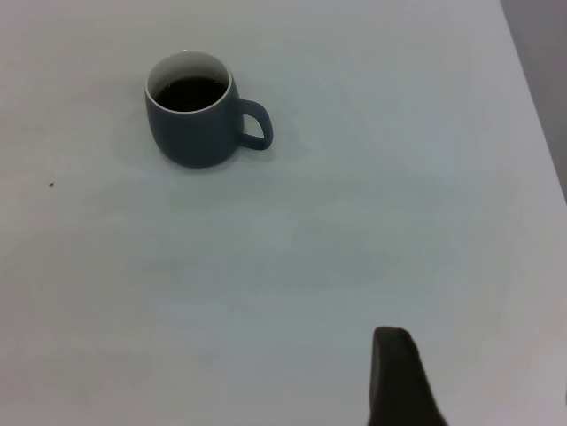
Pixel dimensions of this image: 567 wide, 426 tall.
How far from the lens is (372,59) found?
2.057 feet

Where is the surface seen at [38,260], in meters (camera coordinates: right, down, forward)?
(-0.223, 0.040, 0.505)

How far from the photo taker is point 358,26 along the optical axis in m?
0.65

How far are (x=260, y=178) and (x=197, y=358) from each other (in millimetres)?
189

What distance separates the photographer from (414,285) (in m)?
0.50

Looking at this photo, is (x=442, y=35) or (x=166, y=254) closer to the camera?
(x=166, y=254)

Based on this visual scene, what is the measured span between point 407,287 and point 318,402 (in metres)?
0.13

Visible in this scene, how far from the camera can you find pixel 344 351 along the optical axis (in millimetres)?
471

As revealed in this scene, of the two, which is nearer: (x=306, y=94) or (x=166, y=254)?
(x=166, y=254)

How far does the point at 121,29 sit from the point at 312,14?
0.23 meters

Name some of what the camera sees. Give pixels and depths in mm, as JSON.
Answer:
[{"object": "grey cup", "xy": [190, 133], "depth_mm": 508}]

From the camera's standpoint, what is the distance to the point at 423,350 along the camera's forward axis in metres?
0.47

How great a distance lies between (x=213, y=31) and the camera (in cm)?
64.2

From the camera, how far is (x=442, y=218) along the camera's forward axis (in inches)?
20.98

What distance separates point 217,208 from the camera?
534 mm

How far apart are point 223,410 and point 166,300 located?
10.9cm

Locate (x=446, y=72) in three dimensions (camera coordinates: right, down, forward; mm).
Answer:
(192, -166, 620)

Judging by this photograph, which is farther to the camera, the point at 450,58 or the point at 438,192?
the point at 450,58
